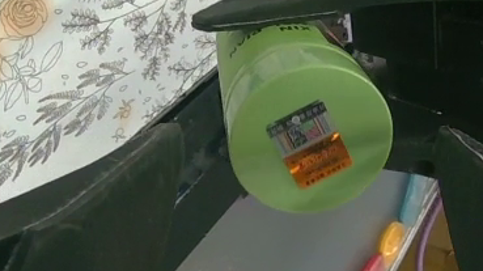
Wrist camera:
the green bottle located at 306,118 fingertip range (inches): 0.3
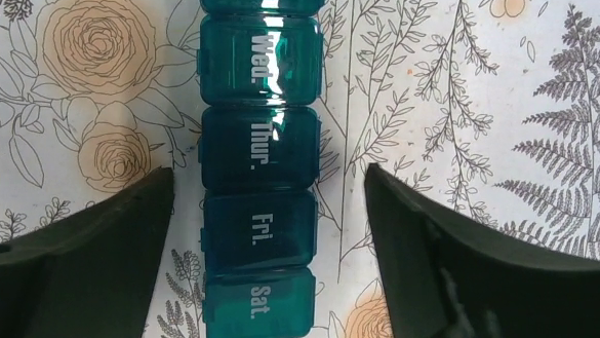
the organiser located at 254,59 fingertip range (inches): 1.8
